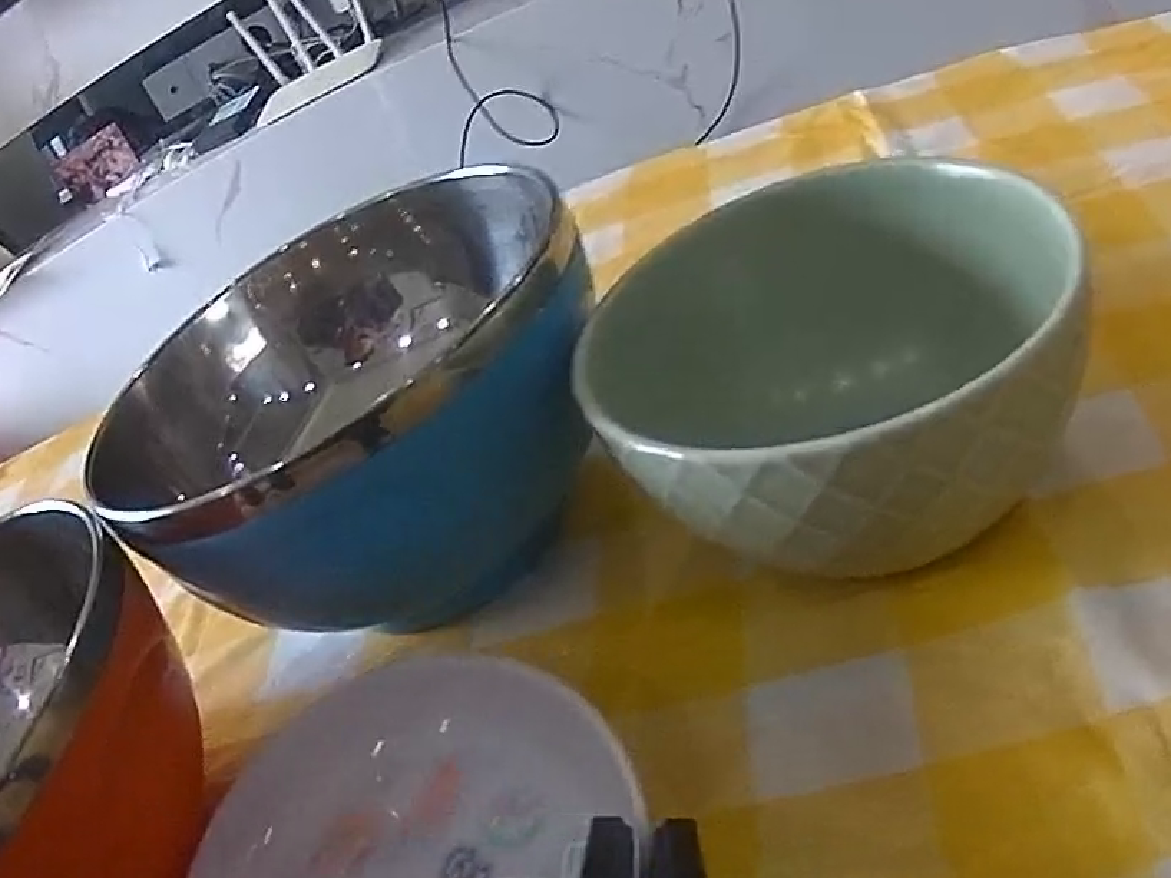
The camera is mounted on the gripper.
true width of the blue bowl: 10.3 cm
